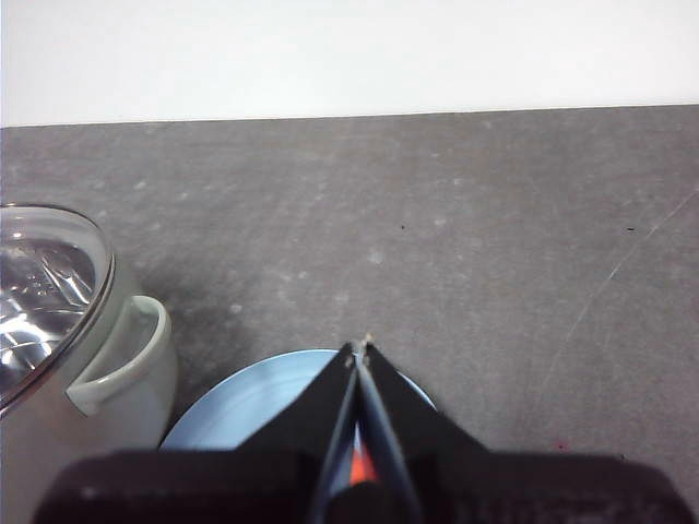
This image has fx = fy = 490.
| camera-nearest of the point at (111, 195) and the point at (180, 376) | point at (180, 376) |
| camera-to-point at (168, 27) distance (cm) | 72.9 |
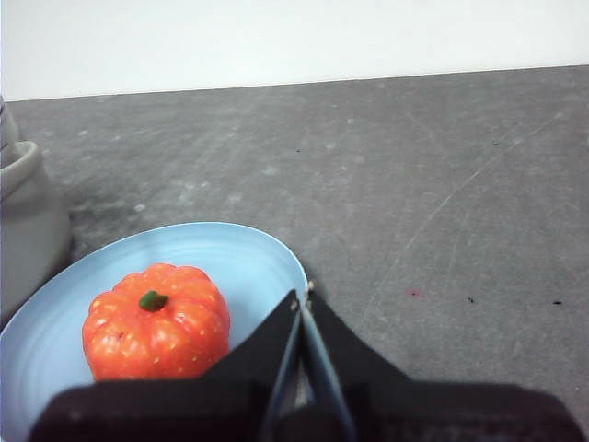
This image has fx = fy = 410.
| camera-nearest of the point at (102, 303) and the point at (402, 284) | point at (102, 303) |
| camera-to-point at (125, 65) distance (cm) | 79.8 |
